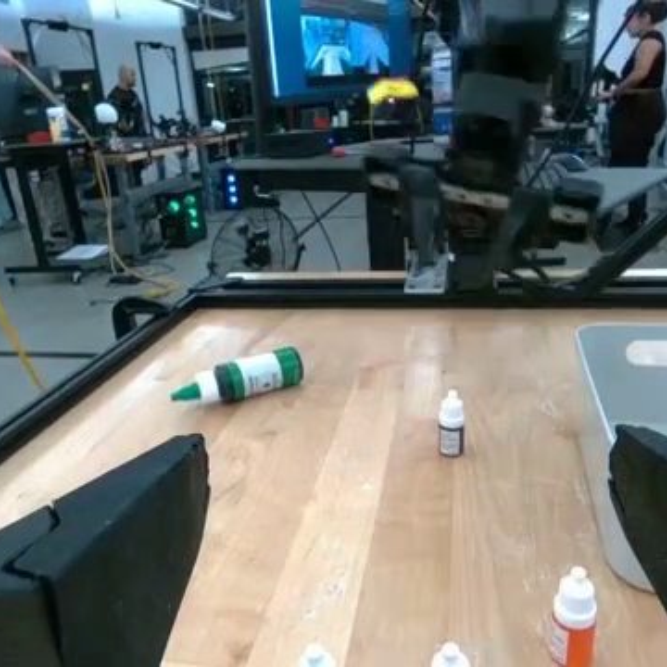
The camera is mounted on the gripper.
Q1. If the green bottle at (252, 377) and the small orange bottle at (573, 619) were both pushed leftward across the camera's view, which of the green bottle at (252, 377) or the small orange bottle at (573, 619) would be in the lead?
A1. The green bottle

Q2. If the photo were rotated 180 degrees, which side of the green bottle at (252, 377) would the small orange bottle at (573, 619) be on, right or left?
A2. Left

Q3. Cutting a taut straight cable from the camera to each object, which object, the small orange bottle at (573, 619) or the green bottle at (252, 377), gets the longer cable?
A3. The green bottle

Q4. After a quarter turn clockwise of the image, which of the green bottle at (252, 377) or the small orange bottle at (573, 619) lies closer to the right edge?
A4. The green bottle

